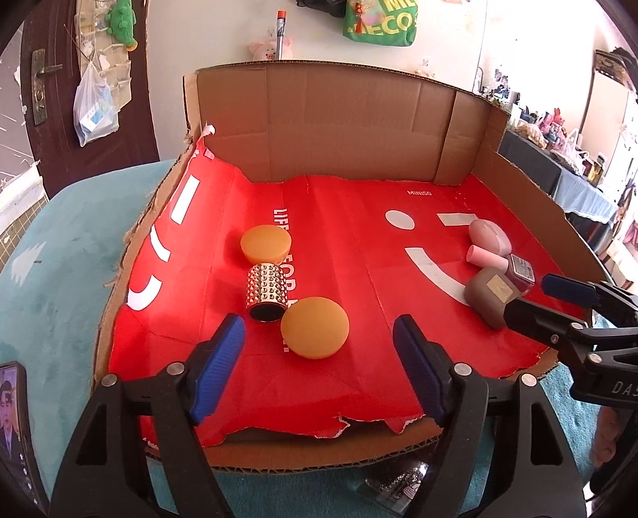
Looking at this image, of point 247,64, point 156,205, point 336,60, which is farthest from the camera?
point 336,60

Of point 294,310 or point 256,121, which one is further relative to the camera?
point 256,121

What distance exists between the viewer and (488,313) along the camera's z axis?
0.153 m

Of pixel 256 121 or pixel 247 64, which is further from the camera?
pixel 256 121

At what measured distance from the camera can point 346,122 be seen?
0.235 m

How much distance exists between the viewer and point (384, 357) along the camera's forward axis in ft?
0.455

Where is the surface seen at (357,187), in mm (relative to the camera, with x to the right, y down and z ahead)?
(43, -81, 275)

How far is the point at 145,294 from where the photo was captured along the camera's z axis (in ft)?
0.360

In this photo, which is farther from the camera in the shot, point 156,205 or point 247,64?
point 247,64

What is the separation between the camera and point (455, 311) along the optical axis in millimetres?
167

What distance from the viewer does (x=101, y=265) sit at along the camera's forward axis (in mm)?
169

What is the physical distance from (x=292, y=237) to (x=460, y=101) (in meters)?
0.255

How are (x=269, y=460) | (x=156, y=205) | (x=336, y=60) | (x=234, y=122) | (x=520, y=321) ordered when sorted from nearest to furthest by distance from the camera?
1. (x=269, y=460)
2. (x=520, y=321)
3. (x=156, y=205)
4. (x=234, y=122)
5. (x=336, y=60)

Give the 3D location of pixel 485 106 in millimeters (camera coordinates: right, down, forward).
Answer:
(211, -192, 221)

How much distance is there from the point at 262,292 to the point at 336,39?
4.000ft

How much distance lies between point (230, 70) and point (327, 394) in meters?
0.269

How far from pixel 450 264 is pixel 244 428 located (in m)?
0.201

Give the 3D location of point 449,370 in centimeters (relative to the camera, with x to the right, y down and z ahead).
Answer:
(4.5, 3.8, 7.2)

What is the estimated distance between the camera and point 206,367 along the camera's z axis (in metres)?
0.075

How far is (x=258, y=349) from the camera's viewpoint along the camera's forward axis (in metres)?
0.137

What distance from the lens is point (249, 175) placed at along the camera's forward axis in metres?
0.259

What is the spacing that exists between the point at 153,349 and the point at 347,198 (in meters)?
0.218

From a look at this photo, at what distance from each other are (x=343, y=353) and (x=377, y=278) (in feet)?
0.215
